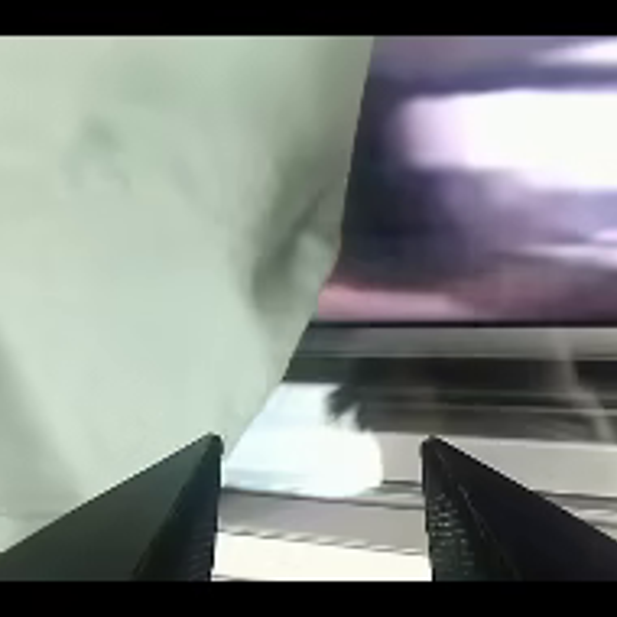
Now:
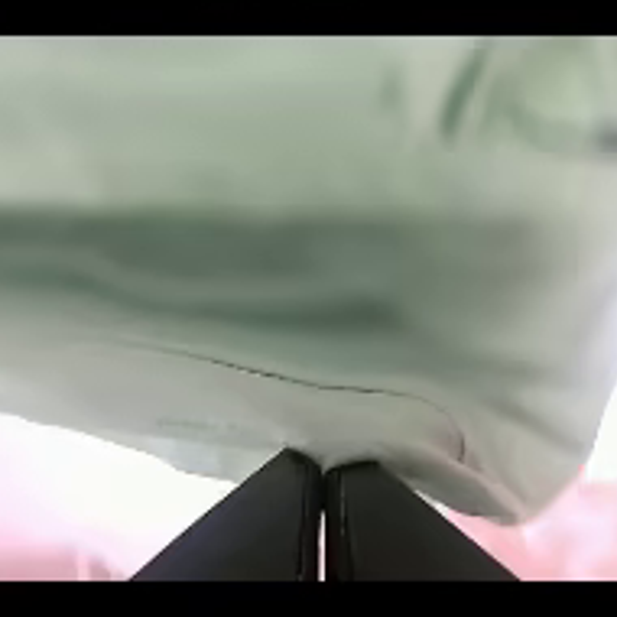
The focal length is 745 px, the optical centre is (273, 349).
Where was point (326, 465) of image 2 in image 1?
on the gripper
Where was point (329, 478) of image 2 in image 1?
on the gripper
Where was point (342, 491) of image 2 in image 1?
on the gripper
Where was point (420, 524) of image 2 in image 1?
on the gripper
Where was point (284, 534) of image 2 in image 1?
on the gripper
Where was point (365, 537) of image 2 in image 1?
on the gripper
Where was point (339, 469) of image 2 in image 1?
on the gripper
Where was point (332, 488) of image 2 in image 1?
on the gripper
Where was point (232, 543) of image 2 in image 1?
on the gripper
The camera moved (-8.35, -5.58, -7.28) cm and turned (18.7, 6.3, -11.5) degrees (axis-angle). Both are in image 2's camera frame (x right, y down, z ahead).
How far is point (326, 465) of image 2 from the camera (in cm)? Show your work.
Same point in image 1: it moves with the camera, so can't triangulate
Depth by eye ~ 14.9 cm
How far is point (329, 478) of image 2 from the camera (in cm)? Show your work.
Same point in image 1: it moves with the camera, so can't triangulate
Depth by eye ~ 14.4 cm
